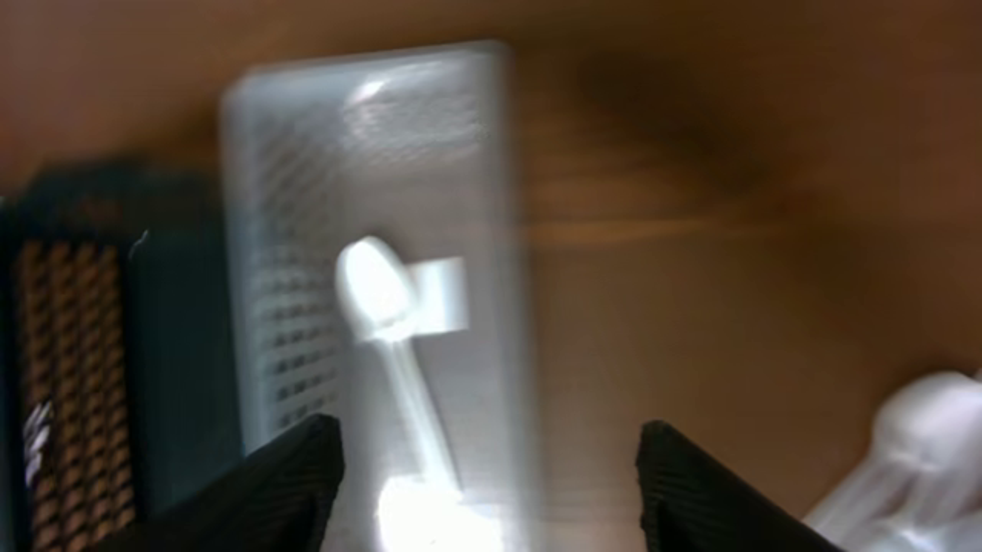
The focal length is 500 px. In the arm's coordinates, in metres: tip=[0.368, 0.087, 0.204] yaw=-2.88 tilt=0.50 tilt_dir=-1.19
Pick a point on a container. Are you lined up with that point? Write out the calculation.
Container: at (292, 230)
Spot straight below the gripper: (510, 352)
Gap right in the image ≈ -0.119 m
Gap up in the image ≈ 0.069 m
Image right, in the arm's axes = (cos(yaw), sin(yaw)) = (cos(-2.88), sin(-2.88)) = (-0.966, -0.259)
Image up, in the arm's axes = (-sin(yaw), cos(yaw)) = (0.259, -0.966)
Move = gap right × image right + gap up × image up = -0.119 × (-0.966, -0.259) + 0.069 × (0.259, -0.966) = (0.133, -0.036) m
New position = tip + move = (0.368, 0.087) + (0.133, -0.036) = (0.501, 0.051) m
Distance to move = √(0.133² + (-0.036)²) = 0.138 m
Lined up (within 0.02 m)? 0.138 ≥ 0.02, so no
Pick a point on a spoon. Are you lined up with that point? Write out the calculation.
Spoon: at (384, 307)
Spot straight below the gripper: (510, 352)
Gap right in the image ≈ -0.075 m
Gap up in the image ≈ 0.027 m
Image right, in the arm's axes = (cos(yaw), sin(yaw)) = (cos(-2.88), sin(-2.88)) = (-0.966, -0.259)
Image up, in the arm's axes = (-sin(yaw), cos(yaw)) = (0.259, -0.966)
Move = gap right × image right + gap up × image up = -0.075 × (-0.966, -0.259) + 0.027 × (0.259, -0.966) = (0.079, -0.007) m
New position = tip + move = (0.368, 0.087) + (0.079, -0.007) = (0.447, 0.080) m
Distance to move = √(0.079² + (-0.007)²) = 0.079 m
Lined up (within 0.02 m)? 0.079 ≥ 0.02, so no
